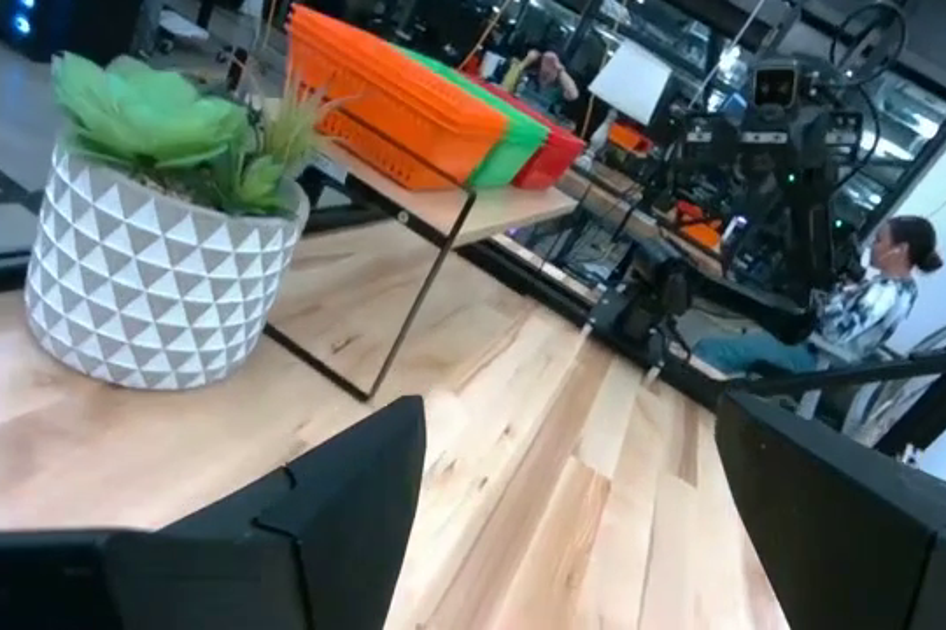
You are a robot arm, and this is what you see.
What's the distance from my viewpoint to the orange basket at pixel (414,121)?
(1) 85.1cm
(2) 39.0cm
2
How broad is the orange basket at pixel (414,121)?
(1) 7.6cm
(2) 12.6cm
1
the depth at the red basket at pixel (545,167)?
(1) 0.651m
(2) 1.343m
1
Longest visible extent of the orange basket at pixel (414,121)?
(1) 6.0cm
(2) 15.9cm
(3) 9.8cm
2
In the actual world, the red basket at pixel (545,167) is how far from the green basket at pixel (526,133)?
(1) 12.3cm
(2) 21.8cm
1
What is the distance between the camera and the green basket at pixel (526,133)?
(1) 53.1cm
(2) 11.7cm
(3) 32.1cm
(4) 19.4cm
1
